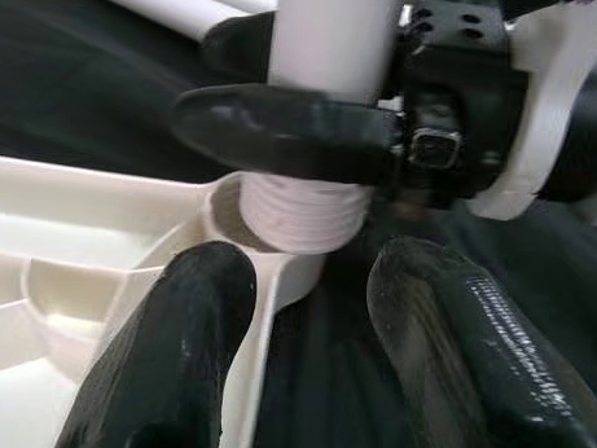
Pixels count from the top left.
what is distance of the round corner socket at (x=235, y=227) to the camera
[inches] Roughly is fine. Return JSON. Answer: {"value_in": 9}
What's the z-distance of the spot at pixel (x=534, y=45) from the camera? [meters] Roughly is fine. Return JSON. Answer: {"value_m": 0.14}
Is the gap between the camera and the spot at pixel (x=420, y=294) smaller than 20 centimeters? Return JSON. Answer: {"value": true}
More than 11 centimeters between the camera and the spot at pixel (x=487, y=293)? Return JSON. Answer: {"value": false}
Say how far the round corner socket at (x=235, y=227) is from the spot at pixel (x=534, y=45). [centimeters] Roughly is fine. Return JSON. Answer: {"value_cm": 14}
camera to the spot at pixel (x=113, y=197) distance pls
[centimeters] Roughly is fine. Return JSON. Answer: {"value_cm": 25}
